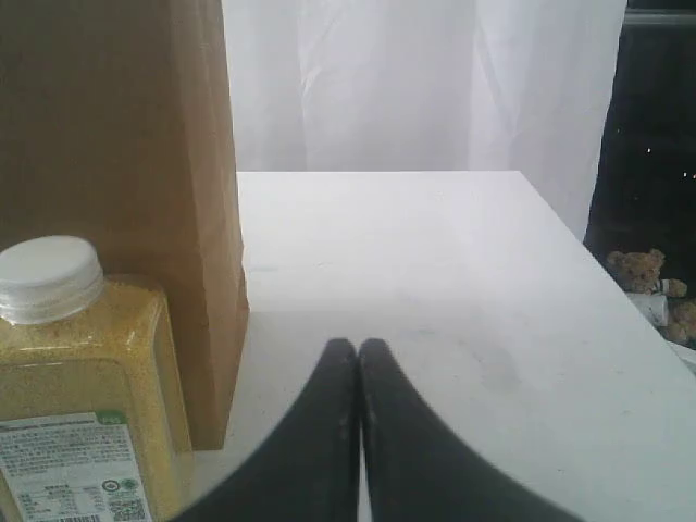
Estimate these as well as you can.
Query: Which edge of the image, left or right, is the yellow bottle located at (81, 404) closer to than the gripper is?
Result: left
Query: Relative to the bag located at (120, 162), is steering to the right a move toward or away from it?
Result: away from
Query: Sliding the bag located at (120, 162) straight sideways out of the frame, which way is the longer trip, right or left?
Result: right
